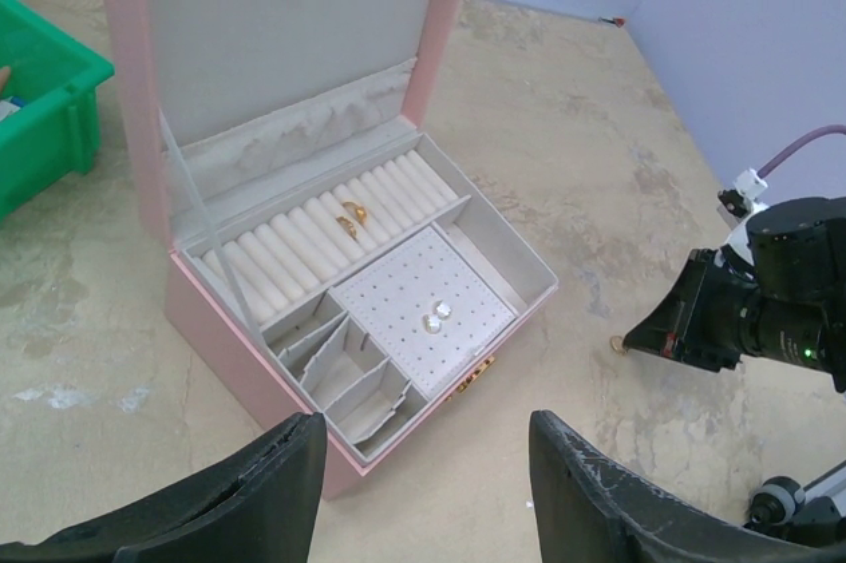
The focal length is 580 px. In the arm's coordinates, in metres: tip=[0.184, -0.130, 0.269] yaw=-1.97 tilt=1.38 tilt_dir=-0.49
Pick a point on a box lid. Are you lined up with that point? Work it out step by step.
Box lid: pixel (240, 66)
Going straight down, the gripper lands at: (256, 560)
Error right in the picture ≈ -0.073 m
Error up in the picture ≈ 0.215 m
Picture right, in the arm's axes = (cos(yaw), sin(yaw)) = (cos(-1.97), sin(-1.97)) = (-0.389, -0.921)
Picture up, in the arm's axes = (-sin(yaw), cos(yaw)) = (0.921, -0.389)
Move = error right · picture right + error up · picture up = -0.073 · (-0.389, -0.921) + 0.215 · (0.921, -0.389) = (0.226, -0.016) m
New position = tip + move = (0.184, -0.130) + (0.226, -0.016) = (0.410, -0.146) m
Distance to move = √(0.226² + (-0.016)²) = 0.227 m
Lined up (within 0.02 m)? 0.227 ≥ 0.02, so no
